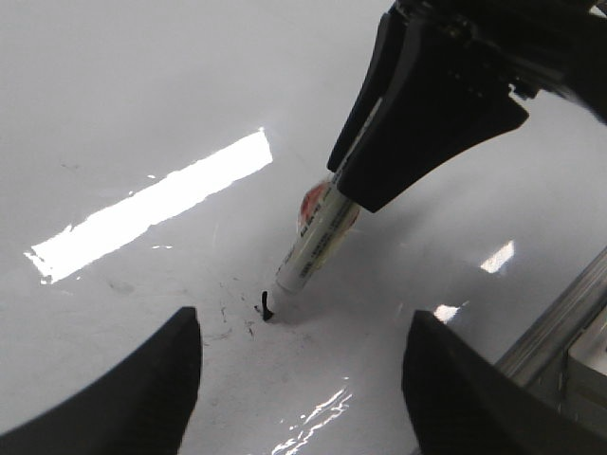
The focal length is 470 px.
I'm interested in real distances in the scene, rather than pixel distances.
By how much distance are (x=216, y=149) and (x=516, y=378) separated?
0.212 m

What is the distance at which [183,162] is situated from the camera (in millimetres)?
265

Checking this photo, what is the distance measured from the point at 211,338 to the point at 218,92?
0.152 m

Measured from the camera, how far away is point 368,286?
26.1 cm

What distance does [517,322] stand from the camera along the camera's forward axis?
27.9cm

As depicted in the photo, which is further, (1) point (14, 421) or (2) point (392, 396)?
(2) point (392, 396)

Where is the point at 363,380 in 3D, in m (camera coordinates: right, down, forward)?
(0.030, 0.087, 0.237)

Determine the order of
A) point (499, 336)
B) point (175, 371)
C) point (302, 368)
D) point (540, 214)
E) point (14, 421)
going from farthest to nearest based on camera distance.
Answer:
point (540, 214)
point (499, 336)
point (302, 368)
point (14, 421)
point (175, 371)

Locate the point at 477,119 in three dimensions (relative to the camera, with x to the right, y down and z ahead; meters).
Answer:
(0.062, -0.032, 0.169)

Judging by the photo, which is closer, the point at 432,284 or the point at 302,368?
the point at 302,368

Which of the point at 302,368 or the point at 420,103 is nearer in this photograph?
the point at 420,103

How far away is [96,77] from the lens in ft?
0.900

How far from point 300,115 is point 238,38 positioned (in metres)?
0.070

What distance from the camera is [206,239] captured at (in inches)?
9.79

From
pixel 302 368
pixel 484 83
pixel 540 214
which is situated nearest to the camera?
pixel 484 83

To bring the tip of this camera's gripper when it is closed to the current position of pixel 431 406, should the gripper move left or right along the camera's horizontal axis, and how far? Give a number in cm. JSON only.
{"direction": "right", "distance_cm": 2.6}

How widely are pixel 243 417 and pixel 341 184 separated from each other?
116 millimetres

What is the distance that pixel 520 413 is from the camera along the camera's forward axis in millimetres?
72

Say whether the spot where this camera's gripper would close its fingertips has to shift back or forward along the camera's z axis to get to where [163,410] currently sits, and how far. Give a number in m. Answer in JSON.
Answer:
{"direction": "back", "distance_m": 0.031}

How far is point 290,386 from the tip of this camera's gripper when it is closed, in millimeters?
122

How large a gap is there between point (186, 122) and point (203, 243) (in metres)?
0.077

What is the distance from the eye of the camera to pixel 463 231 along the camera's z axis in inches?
11.66

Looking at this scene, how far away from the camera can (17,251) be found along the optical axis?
0.221 meters

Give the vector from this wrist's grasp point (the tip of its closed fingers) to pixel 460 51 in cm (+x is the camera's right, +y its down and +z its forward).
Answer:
(5.2, -8.4, 3.8)

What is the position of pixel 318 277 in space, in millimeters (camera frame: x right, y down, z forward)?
(8, 38, 256)

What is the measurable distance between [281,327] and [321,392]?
3.7 centimetres

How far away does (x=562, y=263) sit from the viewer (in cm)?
30.7
